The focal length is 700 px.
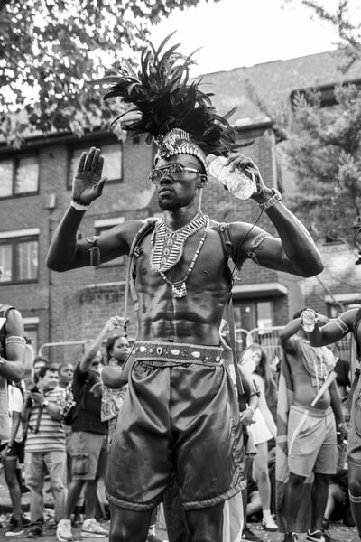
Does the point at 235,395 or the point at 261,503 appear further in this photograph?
the point at 261,503

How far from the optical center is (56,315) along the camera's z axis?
21.5 m

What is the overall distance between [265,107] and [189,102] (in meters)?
10.6

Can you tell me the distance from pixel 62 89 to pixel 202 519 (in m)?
9.68

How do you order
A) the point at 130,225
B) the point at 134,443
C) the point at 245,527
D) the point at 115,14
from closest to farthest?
the point at 134,443
the point at 130,225
the point at 245,527
the point at 115,14

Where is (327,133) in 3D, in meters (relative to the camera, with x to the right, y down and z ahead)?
(2.56, -2.40, 12.24)

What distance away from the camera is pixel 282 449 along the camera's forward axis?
7.43 meters

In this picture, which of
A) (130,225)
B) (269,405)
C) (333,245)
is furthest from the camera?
(333,245)

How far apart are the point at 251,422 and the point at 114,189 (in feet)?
50.1

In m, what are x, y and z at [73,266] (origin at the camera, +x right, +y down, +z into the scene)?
(-0.52, -0.02, 3.40)

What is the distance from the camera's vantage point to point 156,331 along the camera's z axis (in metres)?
3.18

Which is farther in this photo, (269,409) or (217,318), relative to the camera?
(269,409)

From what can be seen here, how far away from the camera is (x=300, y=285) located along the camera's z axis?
2089 centimetres

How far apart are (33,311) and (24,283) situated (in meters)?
1.04

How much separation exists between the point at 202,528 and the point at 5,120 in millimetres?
10752

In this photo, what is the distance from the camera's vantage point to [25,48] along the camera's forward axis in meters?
11.2

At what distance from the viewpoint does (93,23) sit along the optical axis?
1162 centimetres

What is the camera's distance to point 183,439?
116 inches

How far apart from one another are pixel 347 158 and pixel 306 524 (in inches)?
260

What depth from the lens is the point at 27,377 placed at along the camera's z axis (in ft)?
57.1

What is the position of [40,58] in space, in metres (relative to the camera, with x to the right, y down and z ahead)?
(-2.28, -3.45, 11.40)

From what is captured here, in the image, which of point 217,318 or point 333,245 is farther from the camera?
point 333,245

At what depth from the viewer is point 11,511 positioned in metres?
9.77
